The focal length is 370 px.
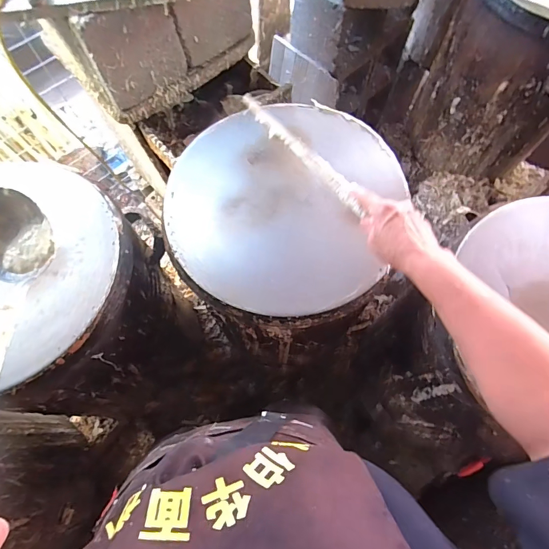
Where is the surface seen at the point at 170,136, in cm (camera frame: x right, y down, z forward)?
(-25.5, -33.9, 90.9)

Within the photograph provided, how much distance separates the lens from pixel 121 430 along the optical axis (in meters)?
1.034

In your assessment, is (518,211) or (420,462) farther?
(420,462)

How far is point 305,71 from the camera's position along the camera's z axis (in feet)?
3.686

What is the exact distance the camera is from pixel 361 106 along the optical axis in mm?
1315

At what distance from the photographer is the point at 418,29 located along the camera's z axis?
1273 millimetres

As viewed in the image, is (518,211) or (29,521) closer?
(518,211)

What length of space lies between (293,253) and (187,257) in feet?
0.516

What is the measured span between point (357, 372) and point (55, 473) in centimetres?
76.9

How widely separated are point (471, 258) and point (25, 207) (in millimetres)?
558

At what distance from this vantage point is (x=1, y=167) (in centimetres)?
63.4

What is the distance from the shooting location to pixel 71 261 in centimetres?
54.5

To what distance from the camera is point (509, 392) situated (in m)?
0.322

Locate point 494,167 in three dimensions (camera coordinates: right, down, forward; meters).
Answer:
(0.640, -0.312, 1.078)

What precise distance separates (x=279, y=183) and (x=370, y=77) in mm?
894

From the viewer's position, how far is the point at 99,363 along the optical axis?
22.68 inches

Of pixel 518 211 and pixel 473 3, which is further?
pixel 473 3

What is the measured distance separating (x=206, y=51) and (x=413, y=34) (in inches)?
34.16

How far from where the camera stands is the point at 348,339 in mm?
1052

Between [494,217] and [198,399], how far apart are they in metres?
0.940

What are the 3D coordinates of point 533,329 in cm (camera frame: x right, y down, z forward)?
(22.0, 4.7, 31.5)

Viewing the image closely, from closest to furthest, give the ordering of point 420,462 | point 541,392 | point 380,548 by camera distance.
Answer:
1. point 380,548
2. point 541,392
3. point 420,462

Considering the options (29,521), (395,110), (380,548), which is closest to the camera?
(380,548)
